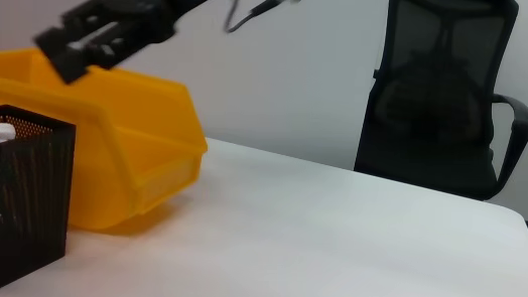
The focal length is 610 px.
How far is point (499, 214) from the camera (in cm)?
77.6
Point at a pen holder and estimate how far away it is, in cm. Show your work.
Position in the image: (36, 160)
Opposite edges: (37, 114), (37, 268)
Size in pixels = 268 - 114 = 154 px
Physical size ≈ 11.8 cm
Distance from the camera = focal length · physical size / size in pixels = 610 · 11.8 / 154 = 46.7 cm
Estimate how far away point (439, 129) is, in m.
2.315
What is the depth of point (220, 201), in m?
0.656
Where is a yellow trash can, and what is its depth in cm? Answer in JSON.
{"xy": [142, 146], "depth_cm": 63.8}
